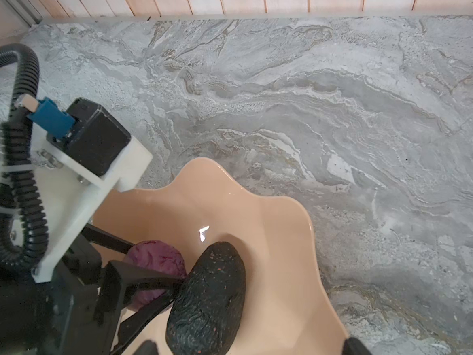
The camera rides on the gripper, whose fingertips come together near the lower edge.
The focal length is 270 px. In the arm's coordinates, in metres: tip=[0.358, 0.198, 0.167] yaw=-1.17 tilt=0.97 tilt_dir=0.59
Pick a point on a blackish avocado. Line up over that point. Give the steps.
Blackish avocado: pixel (204, 317)
Going straight down, the gripper lands at: (288, 350)
Error right in the image ≈ -0.055 m
Error up in the image ≈ 0.020 m
Image right, in the arm's axes = (cos(yaw), sin(yaw)) = (cos(-1.17), sin(-1.17)) = (0.390, -0.921)
Image up, in the arm's axes = (-sin(yaw), cos(yaw)) = (0.921, 0.390)
Move = error right * image right + error up * image up = -0.055 * (0.390, -0.921) + 0.020 * (0.921, 0.390) = (-0.003, 0.058) m
New position = tip + move = (0.358, 0.198) + (-0.003, 0.058) = (0.355, 0.256) m
Length of the move = sqrt((-0.003)^2 + 0.058^2) = 0.058 m
Already lined up (within 0.02 m)? 0.058 >= 0.02, so no
